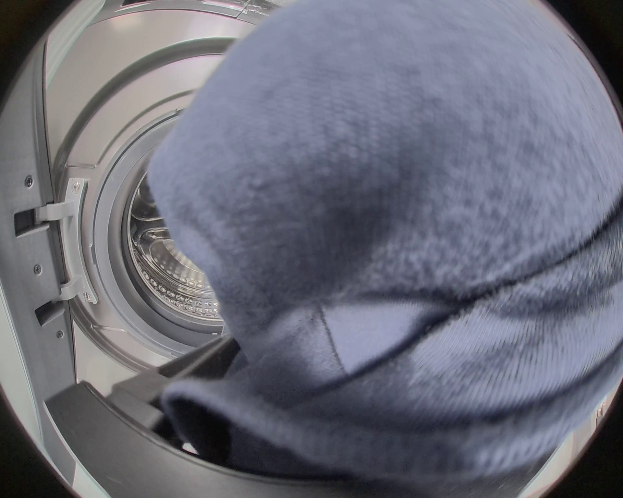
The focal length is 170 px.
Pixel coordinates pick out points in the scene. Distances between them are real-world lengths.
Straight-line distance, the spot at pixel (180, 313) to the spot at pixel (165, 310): 0.026 m.
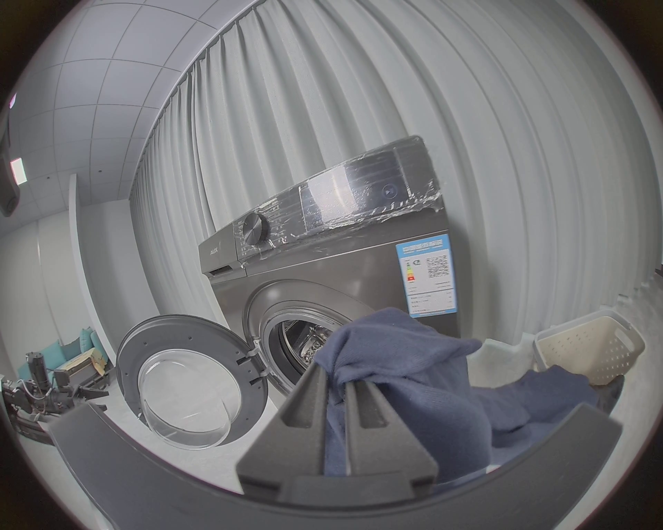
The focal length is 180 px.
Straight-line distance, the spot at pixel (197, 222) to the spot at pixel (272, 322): 1.332 m.
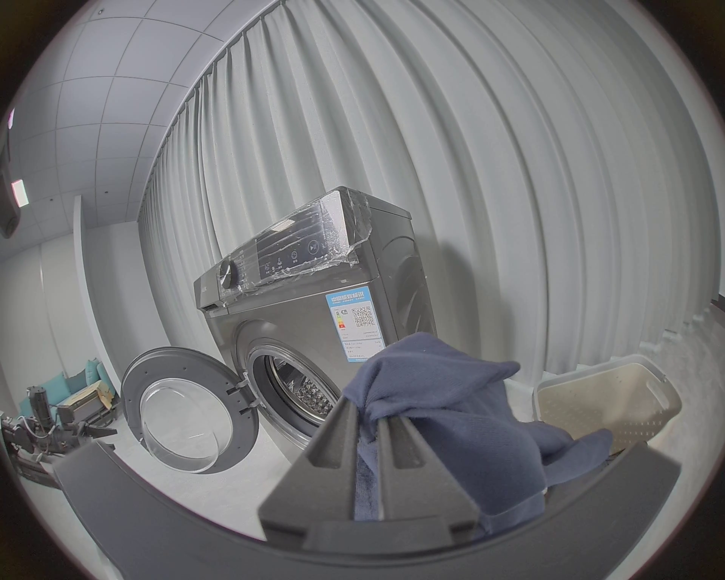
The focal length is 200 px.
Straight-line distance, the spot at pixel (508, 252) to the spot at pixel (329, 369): 0.728 m.
